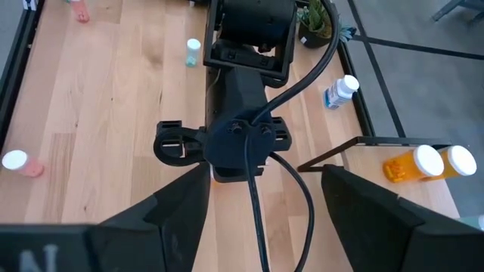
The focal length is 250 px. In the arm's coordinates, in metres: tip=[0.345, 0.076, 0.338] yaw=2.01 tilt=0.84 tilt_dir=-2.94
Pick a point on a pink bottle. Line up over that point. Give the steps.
Pink bottle: at (19, 162)
Spot straight below the gripper: (196, 232)
Offset right in the picture ≈ -0.252 m
Offset up in the picture ≈ 0.078 m
Picture right, in the arm's axes = (cos(yaw), sin(yaw)) = (cos(2.01), sin(2.01)) = (-0.425, 0.905)
Picture up, in the arm's axes = (-sin(yaw), cos(yaw)) = (-0.905, -0.425)
Move = offset right · picture right + offset up · picture up = -0.252 · (-0.425, 0.905) + 0.078 · (-0.905, -0.425) = (0.037, -0.261) m
Target = tip + move = (0.345, 0.076) + (0.037, -0.261) = (0.382, -0.185) m
Distance to move = √(0.037² + (-0.261)²) = 0.264 m
Lined up to begin with (within 0.02 m)? 0.264 ≥ 0.02, so no
